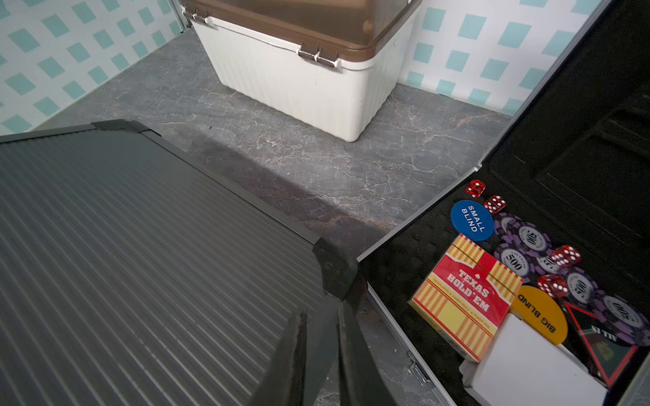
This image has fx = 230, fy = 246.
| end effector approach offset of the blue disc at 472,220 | 0.17m |
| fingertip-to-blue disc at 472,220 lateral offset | Right by 0.18m |
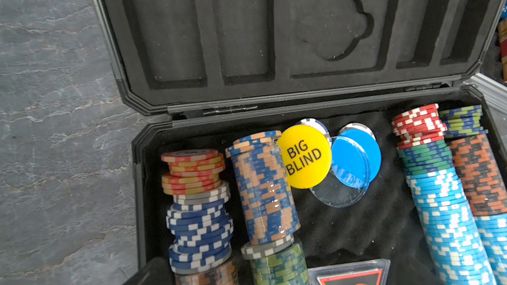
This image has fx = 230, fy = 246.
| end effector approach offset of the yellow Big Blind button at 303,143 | 0.10m |
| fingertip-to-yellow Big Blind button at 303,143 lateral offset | Right by 0.02m |
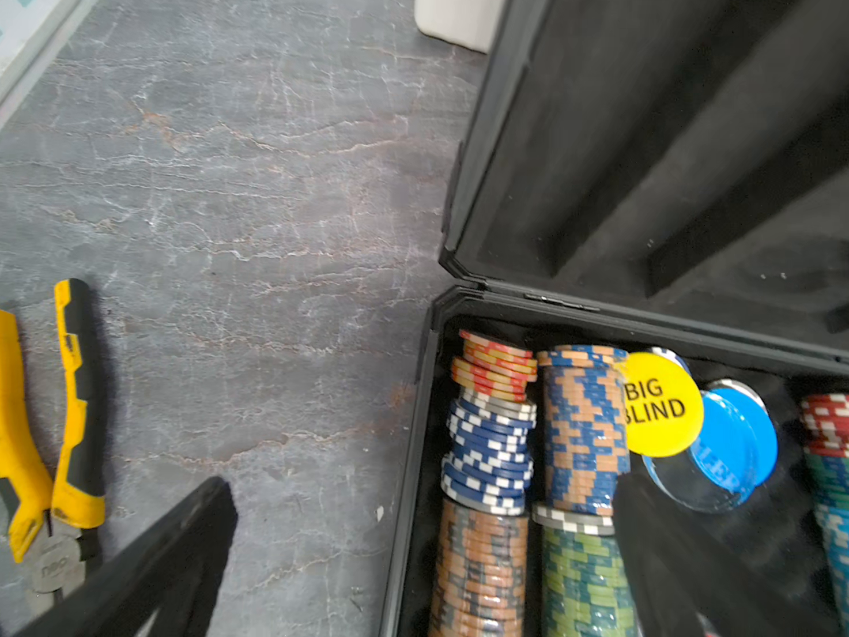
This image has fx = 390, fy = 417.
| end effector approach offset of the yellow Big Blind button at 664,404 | 0.09m |
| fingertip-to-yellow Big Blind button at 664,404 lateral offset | Right by 0.13m |
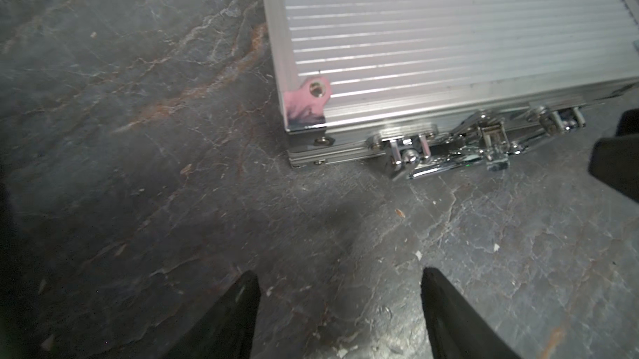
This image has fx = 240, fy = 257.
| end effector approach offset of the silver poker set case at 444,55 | 0.06m |
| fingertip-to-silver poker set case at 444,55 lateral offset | Right by 0.05m |
